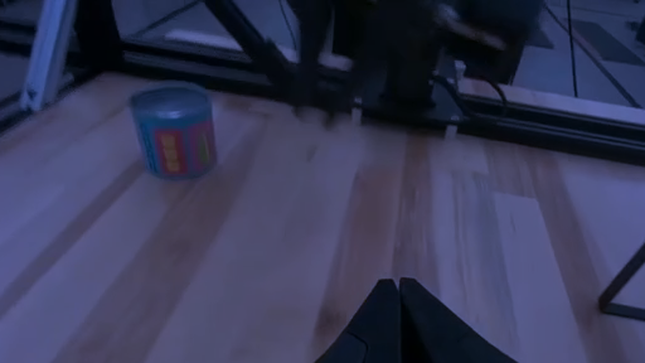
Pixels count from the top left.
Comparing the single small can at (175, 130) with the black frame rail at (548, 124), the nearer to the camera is the single small can.
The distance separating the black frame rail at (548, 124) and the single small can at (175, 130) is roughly 42.1 centimetres.
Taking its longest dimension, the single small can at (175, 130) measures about 8.7 centimetres.
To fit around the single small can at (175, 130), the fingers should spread 5.9 centimetres.
